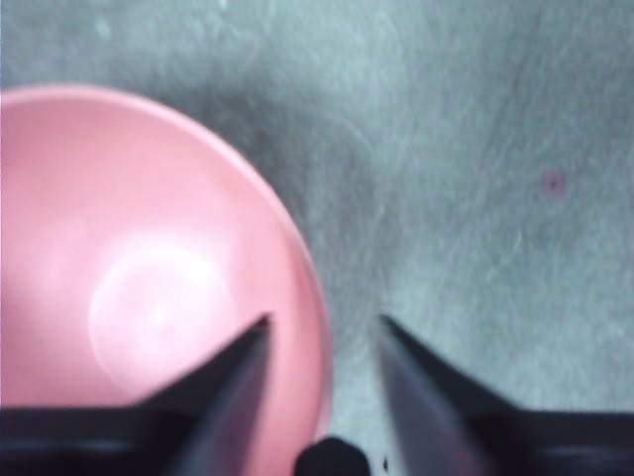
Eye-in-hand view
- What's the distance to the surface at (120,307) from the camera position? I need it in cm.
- 18.9 centimetres
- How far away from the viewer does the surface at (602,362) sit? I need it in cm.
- 18.5 centimetres
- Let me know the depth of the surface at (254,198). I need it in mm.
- 134 millimetres
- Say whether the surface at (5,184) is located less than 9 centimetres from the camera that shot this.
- no
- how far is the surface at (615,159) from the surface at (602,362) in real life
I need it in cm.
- 8.4 centimetres
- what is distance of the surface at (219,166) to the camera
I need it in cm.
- 13.4 centimetres
